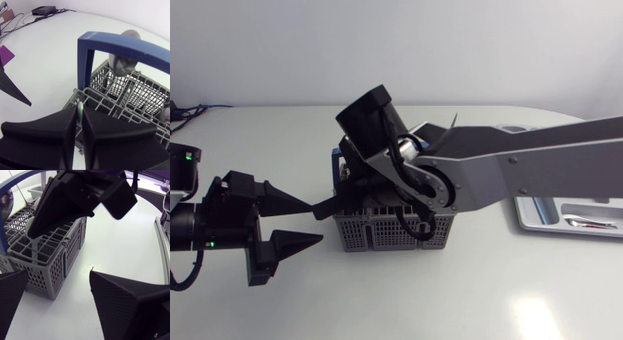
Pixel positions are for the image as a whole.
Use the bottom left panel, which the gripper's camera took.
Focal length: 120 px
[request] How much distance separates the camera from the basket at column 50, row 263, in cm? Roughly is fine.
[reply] 15 cm
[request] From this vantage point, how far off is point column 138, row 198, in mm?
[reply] 721 mm
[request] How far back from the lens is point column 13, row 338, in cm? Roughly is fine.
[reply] 16 cm
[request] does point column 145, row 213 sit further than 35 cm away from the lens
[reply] Yes
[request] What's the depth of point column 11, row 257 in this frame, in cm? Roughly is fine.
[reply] 15 cm
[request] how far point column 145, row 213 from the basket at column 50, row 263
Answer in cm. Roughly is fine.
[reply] 59 cm
